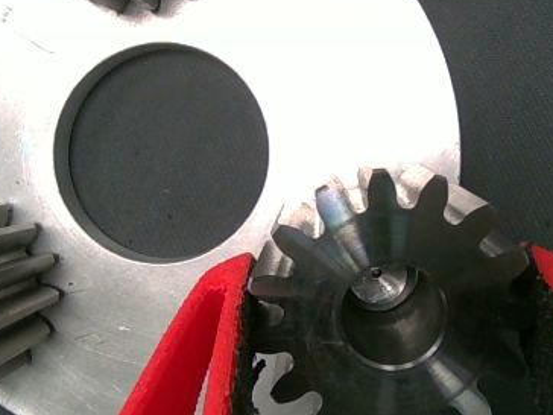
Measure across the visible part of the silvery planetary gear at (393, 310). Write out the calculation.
Physical span ≈ 3.8 cm
Edges: (263, 324), (521, 297)
Span in the image = √((521 − 263)² + (324 − 297)²) = 259 px
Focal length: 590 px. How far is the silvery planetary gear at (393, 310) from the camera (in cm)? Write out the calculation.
Depth = focal length × physical span / span in the image = 590 × 3.8 / 259 = 8.7 cm
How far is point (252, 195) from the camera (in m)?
0.137
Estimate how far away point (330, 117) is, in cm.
13.2
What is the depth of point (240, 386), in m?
0.072
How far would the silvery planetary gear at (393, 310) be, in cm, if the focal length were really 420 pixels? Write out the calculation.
Depth = focal length × physical span / span in the image = 420 × 3.8 / 259 = 6.2 cm
